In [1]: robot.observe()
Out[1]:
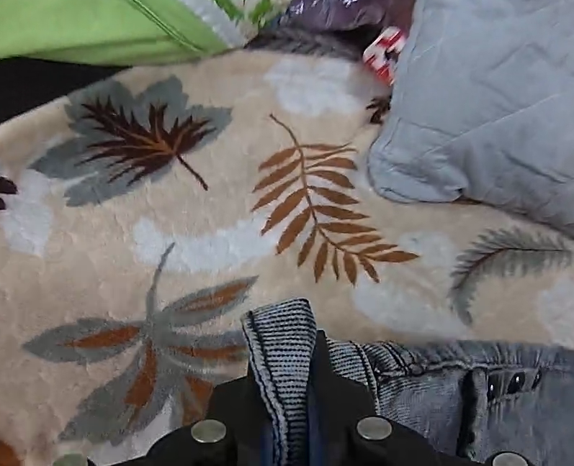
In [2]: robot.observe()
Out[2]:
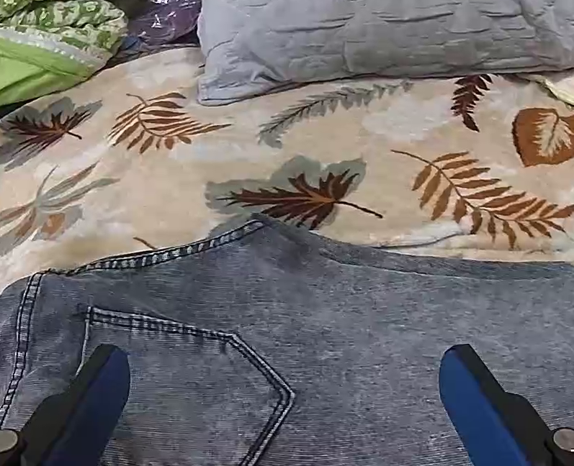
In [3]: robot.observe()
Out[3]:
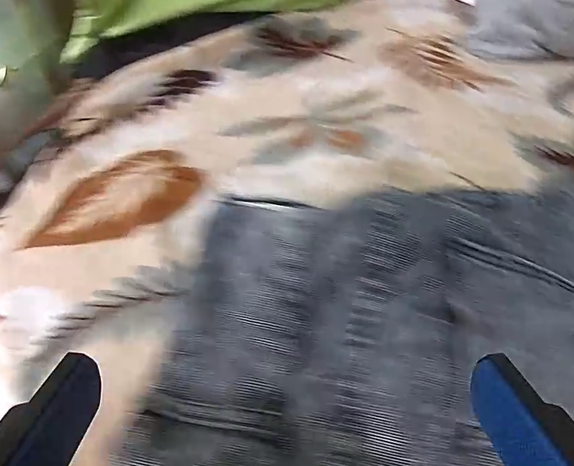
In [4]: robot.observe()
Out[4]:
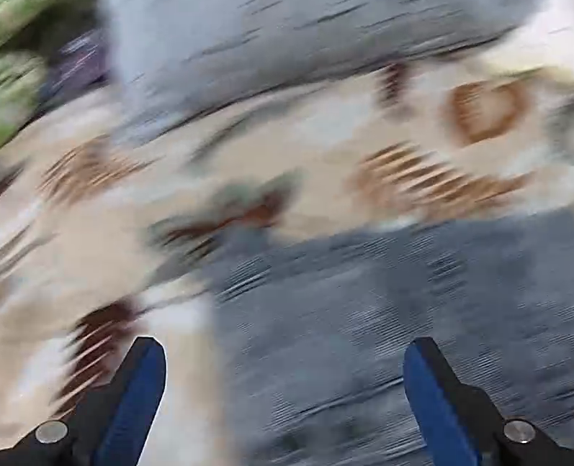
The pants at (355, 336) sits 22 centimetres from the camera.
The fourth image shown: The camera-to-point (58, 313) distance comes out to 32 centimetres.
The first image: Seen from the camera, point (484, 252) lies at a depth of 41 centimetres.
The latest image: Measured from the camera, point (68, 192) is 45 centimetres away.
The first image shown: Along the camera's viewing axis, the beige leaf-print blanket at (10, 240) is 27 centimetres out.
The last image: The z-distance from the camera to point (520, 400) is 18 centimetres.
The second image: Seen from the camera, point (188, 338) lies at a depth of 27 centimetres.
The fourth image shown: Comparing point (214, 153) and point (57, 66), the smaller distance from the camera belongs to point (214, 153).
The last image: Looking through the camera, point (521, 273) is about 23 centimetres away.
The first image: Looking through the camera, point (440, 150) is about 39 centimetres away.
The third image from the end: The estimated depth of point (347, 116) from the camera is 50 centimetres.
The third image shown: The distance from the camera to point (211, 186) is 34 centimetres.
